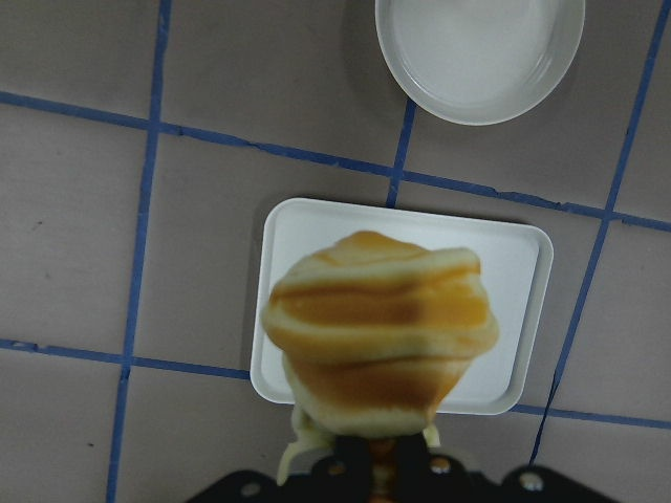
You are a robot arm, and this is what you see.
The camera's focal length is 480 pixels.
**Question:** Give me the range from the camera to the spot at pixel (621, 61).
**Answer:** About 19.0in.

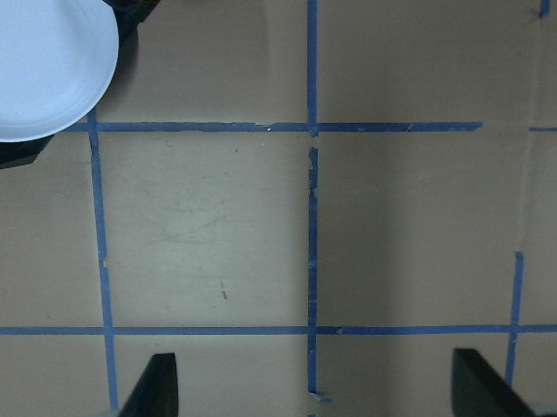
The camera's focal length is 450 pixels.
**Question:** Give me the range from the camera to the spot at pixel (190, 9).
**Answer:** About 18.0in.

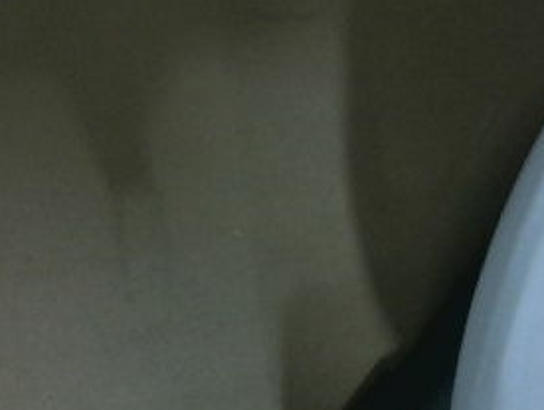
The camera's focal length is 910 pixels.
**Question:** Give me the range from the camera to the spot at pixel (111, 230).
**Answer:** About 7.0in.

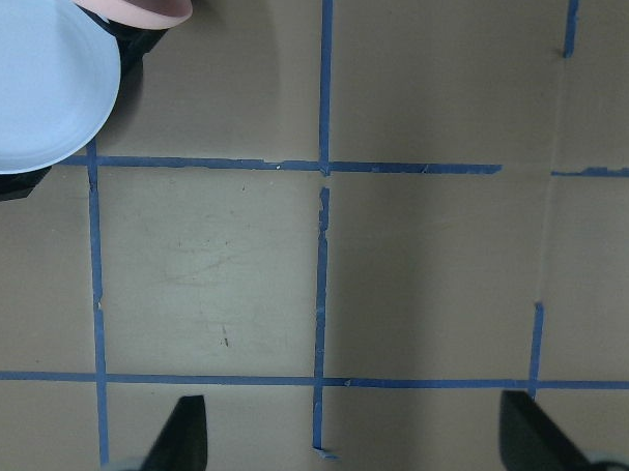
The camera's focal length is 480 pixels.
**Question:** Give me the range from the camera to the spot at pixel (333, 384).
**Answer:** About 21.1in.

